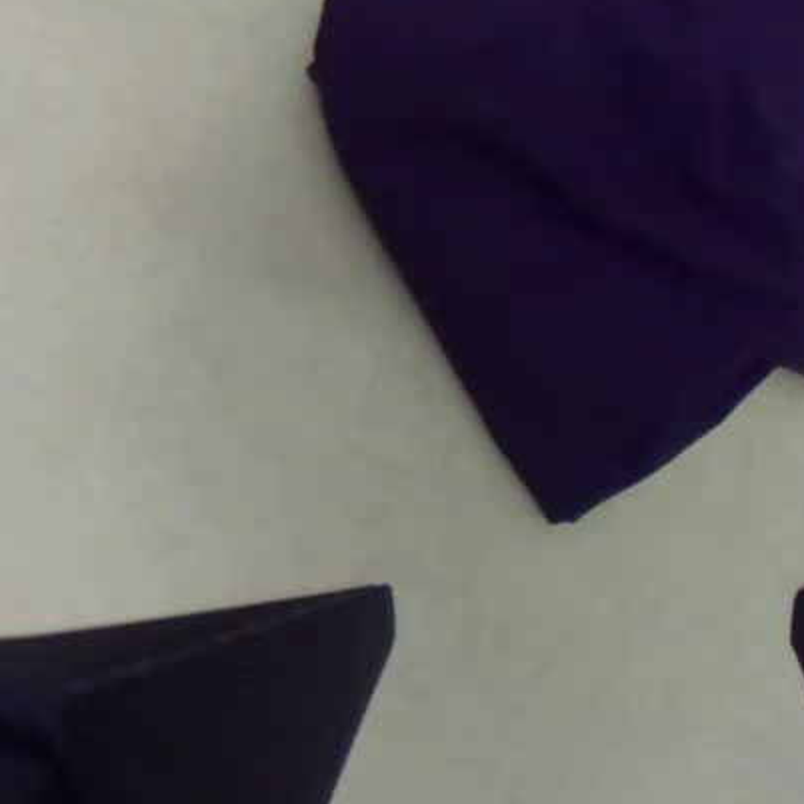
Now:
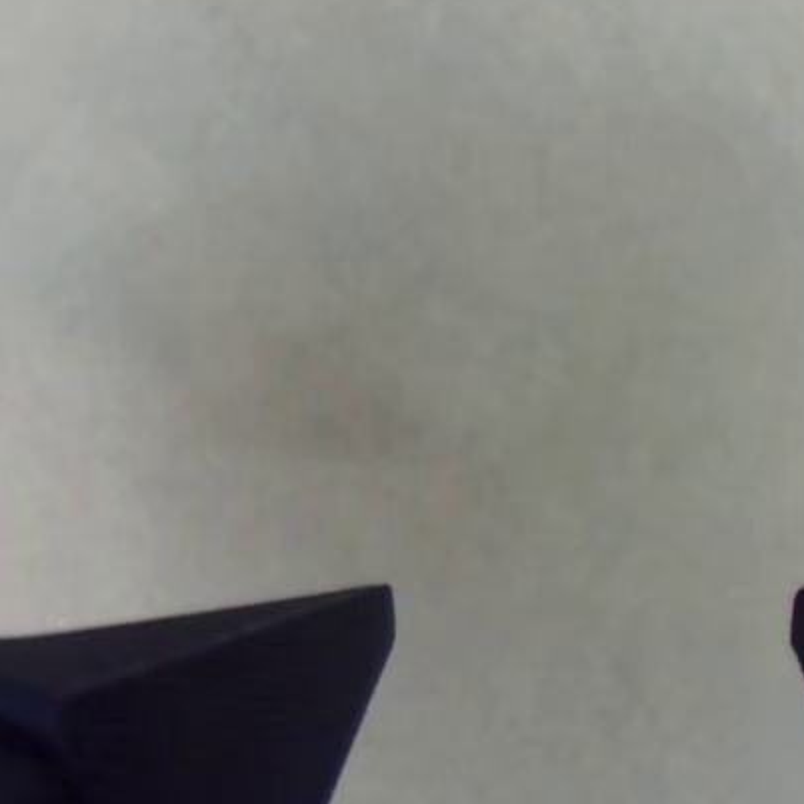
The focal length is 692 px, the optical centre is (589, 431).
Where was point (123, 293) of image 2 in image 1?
[159, 575]
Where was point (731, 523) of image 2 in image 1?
[588, 702]
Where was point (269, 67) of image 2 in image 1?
[245, 403]
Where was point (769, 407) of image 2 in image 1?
[615, 623]
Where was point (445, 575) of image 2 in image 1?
[394, 749]
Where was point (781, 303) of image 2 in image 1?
[626, 549]
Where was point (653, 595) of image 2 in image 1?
[534, 752]
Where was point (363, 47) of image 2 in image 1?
[314, 385]
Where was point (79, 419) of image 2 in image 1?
hidden
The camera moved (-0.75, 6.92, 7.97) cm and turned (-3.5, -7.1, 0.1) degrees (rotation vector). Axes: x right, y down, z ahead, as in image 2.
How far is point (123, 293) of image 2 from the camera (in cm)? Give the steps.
Match in image 1: (159, 575)
Lens distortion: too large to triangulate
Estimated depth ~ 13.6 cm
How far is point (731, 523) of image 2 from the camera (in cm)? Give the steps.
Match in image 1: (588, 702)
Lens distortion: too large to triangulate
Estimated depth ~ 19.6 cm
